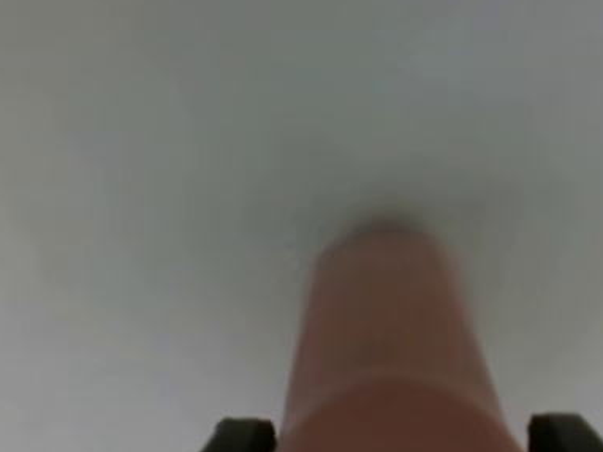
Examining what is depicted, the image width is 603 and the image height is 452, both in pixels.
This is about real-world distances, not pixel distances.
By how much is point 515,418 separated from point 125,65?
9.4cm

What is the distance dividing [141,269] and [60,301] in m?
0.015

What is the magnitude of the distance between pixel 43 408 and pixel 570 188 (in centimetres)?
10.3

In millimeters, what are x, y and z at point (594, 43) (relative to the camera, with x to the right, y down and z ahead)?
(50, -31, 162)

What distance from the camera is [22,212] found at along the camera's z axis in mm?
173

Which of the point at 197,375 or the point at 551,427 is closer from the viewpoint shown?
the point at 551,427

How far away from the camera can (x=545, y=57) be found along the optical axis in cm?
16.3

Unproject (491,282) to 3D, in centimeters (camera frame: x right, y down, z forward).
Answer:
(3.4, 1.0, 17.1)

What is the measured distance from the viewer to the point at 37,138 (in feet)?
0.558

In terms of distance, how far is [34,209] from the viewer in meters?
0.173

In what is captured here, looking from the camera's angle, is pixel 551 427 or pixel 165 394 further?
pixel 165 394

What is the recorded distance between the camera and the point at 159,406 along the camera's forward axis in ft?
0.586

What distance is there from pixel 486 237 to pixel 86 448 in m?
0.082

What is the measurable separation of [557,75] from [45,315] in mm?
100

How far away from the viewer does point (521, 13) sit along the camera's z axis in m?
0.161

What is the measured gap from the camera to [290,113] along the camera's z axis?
6.57 inches

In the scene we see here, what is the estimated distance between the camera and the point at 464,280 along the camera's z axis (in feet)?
0.561

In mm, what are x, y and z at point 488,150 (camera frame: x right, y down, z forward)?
(33, -13, 166)

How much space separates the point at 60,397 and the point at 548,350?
0.089 meters

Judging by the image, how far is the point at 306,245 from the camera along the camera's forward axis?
17.1 centimetres
